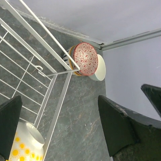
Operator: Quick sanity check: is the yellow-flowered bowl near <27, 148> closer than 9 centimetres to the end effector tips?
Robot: no
